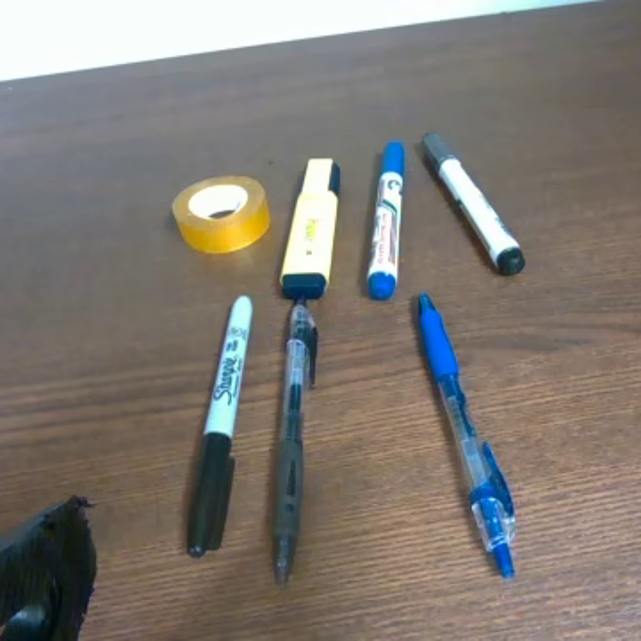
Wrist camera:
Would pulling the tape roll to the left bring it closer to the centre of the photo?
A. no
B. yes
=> A
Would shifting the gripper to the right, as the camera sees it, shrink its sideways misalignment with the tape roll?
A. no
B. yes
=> A
